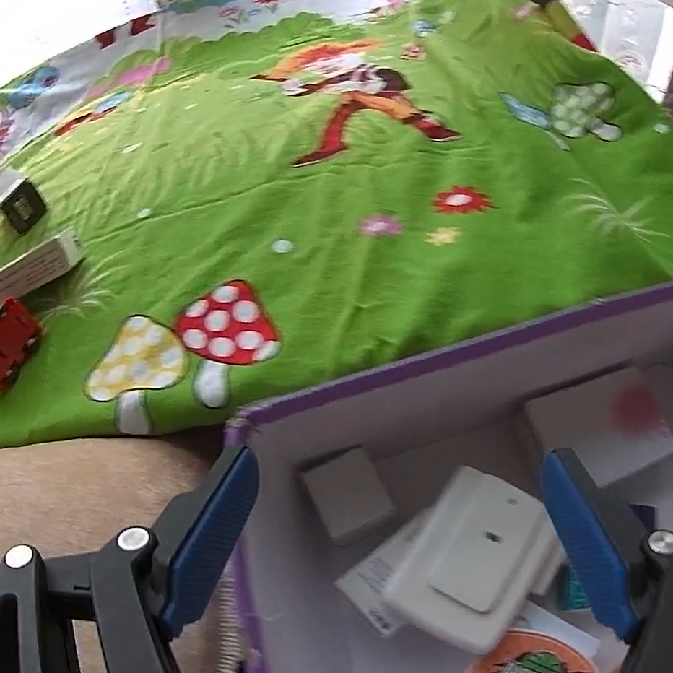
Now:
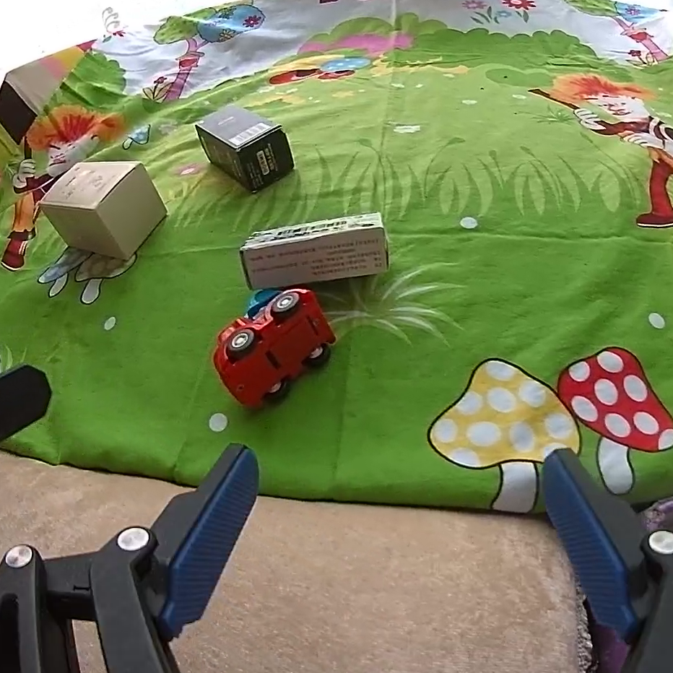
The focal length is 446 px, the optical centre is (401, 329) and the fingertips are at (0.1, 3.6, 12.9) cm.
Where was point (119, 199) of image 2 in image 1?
out of view
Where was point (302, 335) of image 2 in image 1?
[16, 330]
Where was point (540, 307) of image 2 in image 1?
[179, 264]
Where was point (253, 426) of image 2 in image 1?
[1, 404]
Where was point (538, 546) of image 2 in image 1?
[149, 457]
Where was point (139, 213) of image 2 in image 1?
out of view
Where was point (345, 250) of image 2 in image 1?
[40, 262]
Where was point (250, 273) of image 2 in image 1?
out of view
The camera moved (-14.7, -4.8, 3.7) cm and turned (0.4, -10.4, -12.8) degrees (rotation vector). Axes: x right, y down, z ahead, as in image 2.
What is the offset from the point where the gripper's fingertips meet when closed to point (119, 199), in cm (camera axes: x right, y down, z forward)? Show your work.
Same point in image 1: out of view, so can't triangulate
Estimated depth ≈ 24.5 cm
Right of the camera ≈ -18.8 cm
Down from the camera ≈ -8.7 cm
Offset = (right, down, depth) − fingertips = (-18.8, -8.7, 24.5) − (0.1, 3.6, 12.9) = (-18.9, -12.3, 11.6) cm
Would the fingertips close on that exact spot? no
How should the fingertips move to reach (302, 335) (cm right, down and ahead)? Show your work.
Same point in image 1: (16, 330)
Lens distortion: too large to triangulate
Estimated depth ≈ 19.8 cm
Right of the camera = (x − centre x) × depth ÷ focal length = (302 − 401) × 19.8 ÷ 446 = -4.4 cm
Down from the camera = (y − centre y) × depth ÷ focal length = (335 − 329) × 19.8 ÷ 446 = 0.3 cm
Offset = (right, down, depth) − fingertips = (-4.4, 0.3, 19.8) − (0.1, 3.6, 12.9) = (-4.5, -3.3, 6.9) cm
Would the fingertips close on that exact spot? no
